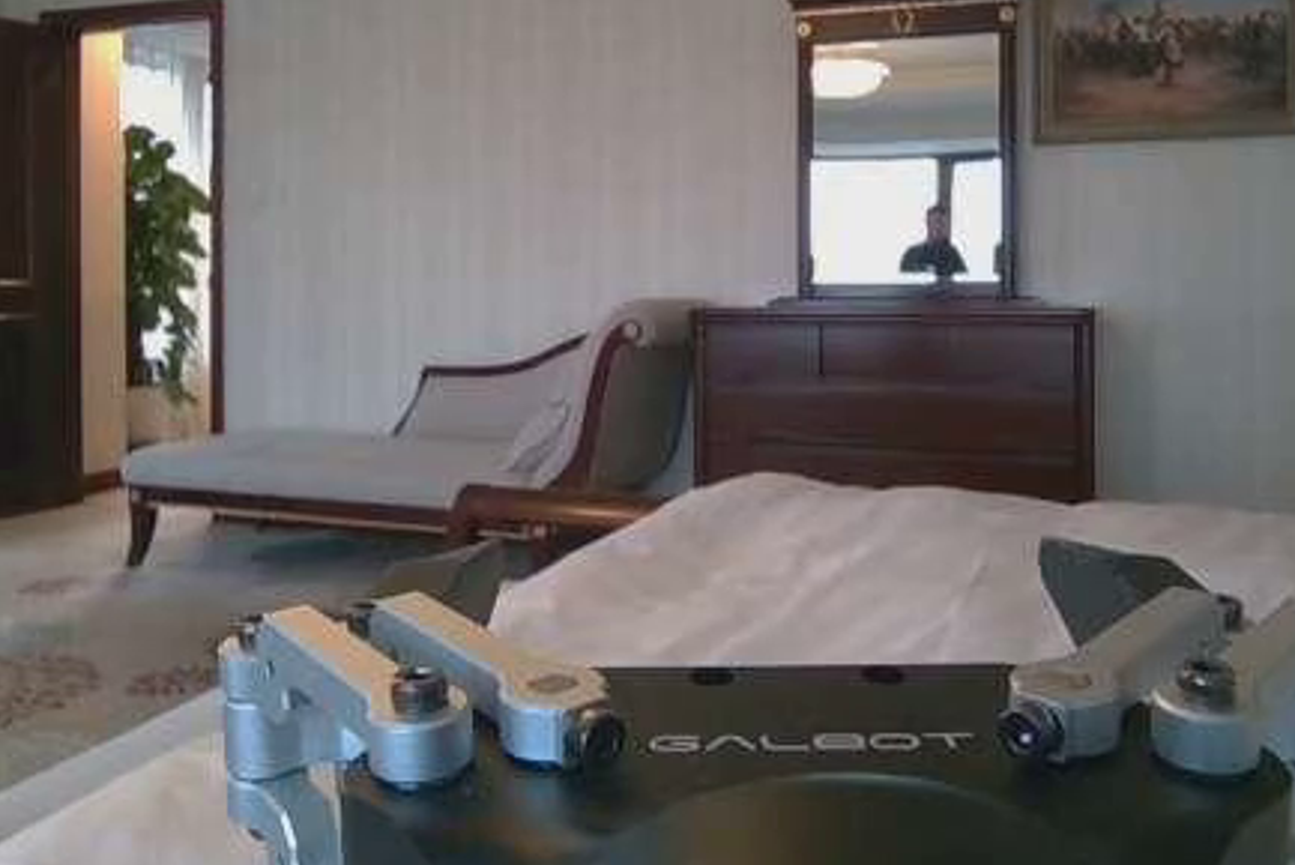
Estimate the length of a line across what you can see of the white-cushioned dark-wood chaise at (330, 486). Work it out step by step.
Actual size ≈ 189.0 cm
Opposite edges: (131, 546), (686, 380)
Size in the image = √((686 - 131)² + (546 - 380)²) = 579 px
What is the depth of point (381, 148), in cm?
429.8
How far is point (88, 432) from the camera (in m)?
4.860
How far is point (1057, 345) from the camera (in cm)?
317.5
